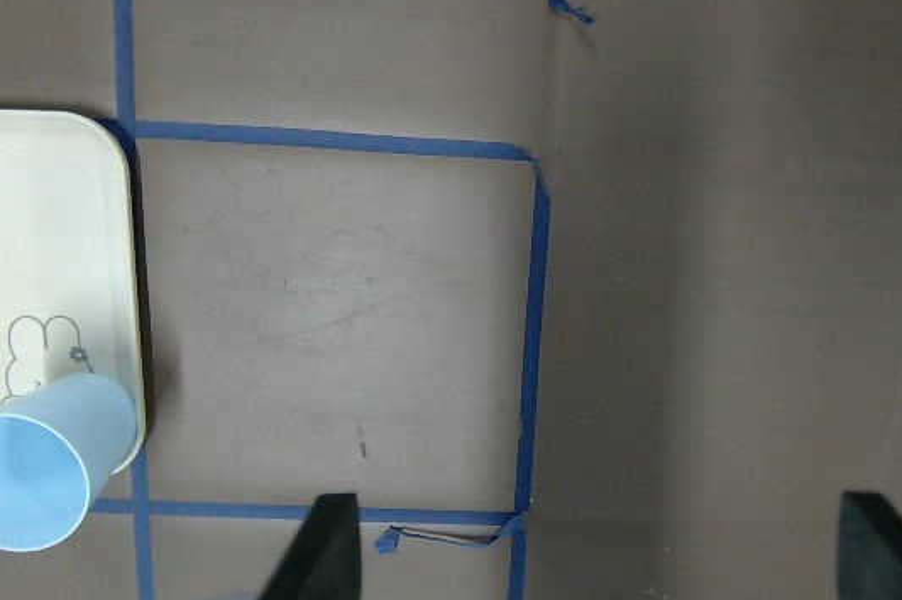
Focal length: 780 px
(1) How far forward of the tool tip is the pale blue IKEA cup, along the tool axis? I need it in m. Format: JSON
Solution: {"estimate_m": 0.227}
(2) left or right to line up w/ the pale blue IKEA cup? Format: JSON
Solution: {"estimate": "left"}
